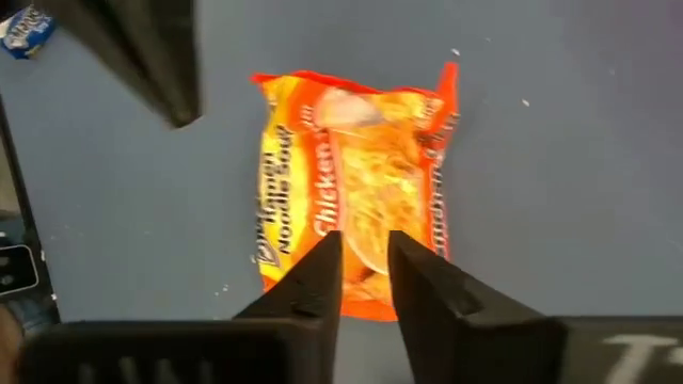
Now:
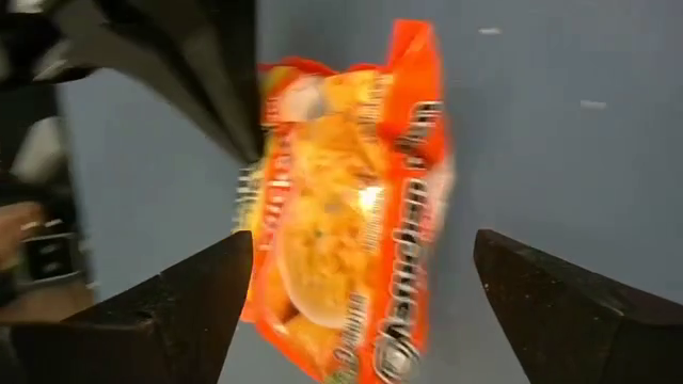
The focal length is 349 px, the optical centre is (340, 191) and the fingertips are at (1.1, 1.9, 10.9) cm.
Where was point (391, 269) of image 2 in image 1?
[431, 229]
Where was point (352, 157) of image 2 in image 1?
[396, 155]
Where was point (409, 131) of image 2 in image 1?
[436, 134]
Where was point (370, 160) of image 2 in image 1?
[409, 156]
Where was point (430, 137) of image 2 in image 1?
[446, 135]
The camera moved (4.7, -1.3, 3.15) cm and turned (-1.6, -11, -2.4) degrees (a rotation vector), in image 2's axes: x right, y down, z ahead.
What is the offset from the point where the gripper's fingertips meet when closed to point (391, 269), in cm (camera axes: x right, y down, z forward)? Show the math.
Same point in image 1: (431, 229)
Lens distortion: small
Corrected for the turn = (431, 229) rotated by (1.6, 11, 2.4) degrees = (505, 227)
Parallax in x = 505 - 391 = 114 px
Pixels from centre = 505 - 340 = 165 px
Depth = (focal length * move right - pixels from centre * move ahead) / parallax = (349 * 4.7 - 165 * 3.15) / 114 = (1640.3 - 519.75) / 114 = 1120.55 / 114 = 9.8 cm
Right of the camera = (x - centre x) * depth / focal length = (391 - 340) * 9.8 / 349 = 1.4 cm
Down from the camera = (y - centre y) * depth / focal length = (269 - 191) * 9.8 / 349 = 2.2 cm
From the fingertips = (right, down, depth) - fingertips = (1.4, 2.2, 9.8) - (1.1, 1.9, 10.9) = (0.3, 0.3, -1.1) cm
Would closing now pinch that exact spot? yes
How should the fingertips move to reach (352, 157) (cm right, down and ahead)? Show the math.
Same point in image 1: (396, 155)
Lens distortion: small
Corrected for the turn = (396, 155) rotated by (1.6, 11, 2.4) degrees = (470, 147)
Parallax in x = 470 - 352 = 118 px
Pixels from centre = 470 - 340 = 130 px
Depth = (focal length * move right - pixels from centre * move ahead) / parallax = (349 * 4.7 - 130 * 3.15) / 118 = (1640.3 - 409.5) / 118 = 1230.8 / 118 = 10.4 cm
Right of the camera = (x - centre x) * depth / focal length = (352 - 340) * 10.4 / 349 = 0.4 cm
Down from the camera = (y - centre y) * depth / focal length = (157 - 191) * 10.4 / 349 = -1.0 cm
From the fingertips = (right, down, depth) - fingertips = (0.4, -1.0, 10.4) - (1.1, 1.9, 10.9) = (-0.7, -2.9, -0.5) cm
Would closing now pinch that exact spot? no
